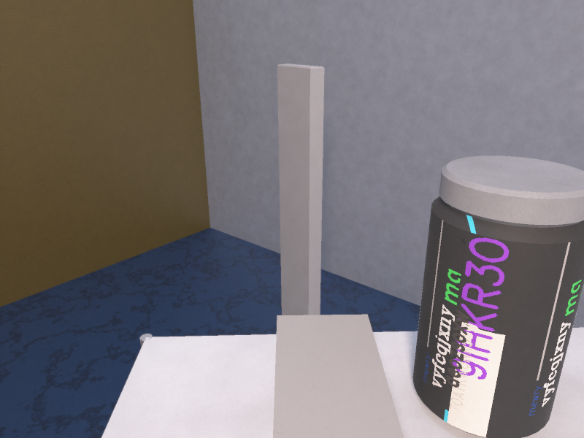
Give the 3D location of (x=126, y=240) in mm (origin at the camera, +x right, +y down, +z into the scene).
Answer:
(-1277, 166, 3569)

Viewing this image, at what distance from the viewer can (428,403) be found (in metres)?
0.241

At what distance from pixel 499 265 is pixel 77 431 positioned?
2.291m

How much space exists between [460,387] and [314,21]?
9.691 ft

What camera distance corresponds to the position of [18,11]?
267.0 centimetres

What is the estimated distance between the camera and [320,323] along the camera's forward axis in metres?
0.237

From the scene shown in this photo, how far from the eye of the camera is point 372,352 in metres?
0.216

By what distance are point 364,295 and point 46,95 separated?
239.8cm

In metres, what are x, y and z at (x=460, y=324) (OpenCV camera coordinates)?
(0.077, 0.048, 0.212)

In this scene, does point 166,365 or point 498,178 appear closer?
point 498,178

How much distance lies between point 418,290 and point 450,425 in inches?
110.34

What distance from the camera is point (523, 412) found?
217 mm

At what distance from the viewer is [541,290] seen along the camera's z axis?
7.60 inches

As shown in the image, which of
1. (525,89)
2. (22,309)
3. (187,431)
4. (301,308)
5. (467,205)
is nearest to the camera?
(467,205)

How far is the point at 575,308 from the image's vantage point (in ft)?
0.680

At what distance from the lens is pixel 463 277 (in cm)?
20.5

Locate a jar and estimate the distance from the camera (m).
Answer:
(499,293), 0.197 m

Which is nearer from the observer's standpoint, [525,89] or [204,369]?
[204,369]
